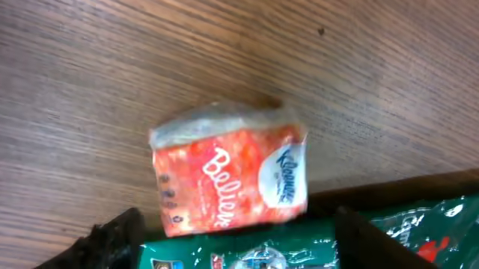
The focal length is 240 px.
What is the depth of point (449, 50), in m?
0.13
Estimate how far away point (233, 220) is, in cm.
12.2
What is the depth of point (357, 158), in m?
0.15
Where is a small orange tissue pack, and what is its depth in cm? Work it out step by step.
Pixel: (228, 183)
Edge pixels: (156, 175), (305, 154)
Size in pixels = sqrt((305 - 156)^2 + (175 - 154)^2) = 150 px
True size ≈ 6.7 cm
Distance from the camera = focal length * true size / size in pixels = 240 * 6.7 / 150 = 10.7 cm
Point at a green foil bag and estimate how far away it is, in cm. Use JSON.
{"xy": [441, 232], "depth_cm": 16.5}
